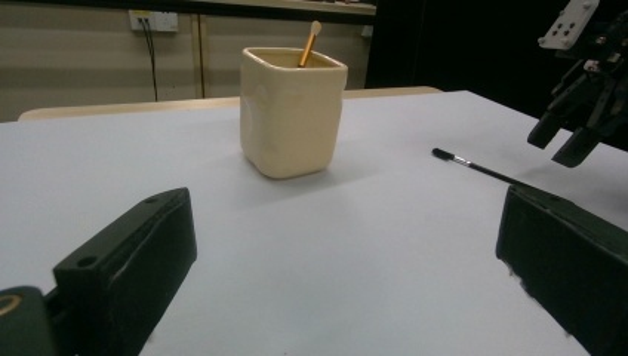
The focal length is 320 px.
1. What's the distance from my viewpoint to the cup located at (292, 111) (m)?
0.28 m.
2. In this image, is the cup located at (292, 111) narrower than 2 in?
No.
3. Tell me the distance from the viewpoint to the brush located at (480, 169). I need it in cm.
39 cm.
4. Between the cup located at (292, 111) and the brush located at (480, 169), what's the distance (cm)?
25 cm.
